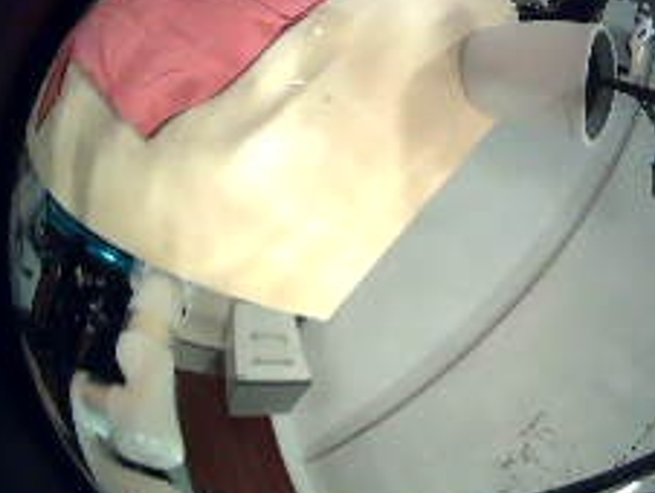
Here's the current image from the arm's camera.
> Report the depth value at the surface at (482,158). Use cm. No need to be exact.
~73 cm
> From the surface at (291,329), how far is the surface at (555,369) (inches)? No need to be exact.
~52 in
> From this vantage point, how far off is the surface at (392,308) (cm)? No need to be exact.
~91 cm
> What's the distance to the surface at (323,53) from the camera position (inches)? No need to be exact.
~9 in
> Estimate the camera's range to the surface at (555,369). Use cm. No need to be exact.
~33 cm
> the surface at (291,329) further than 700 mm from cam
yes
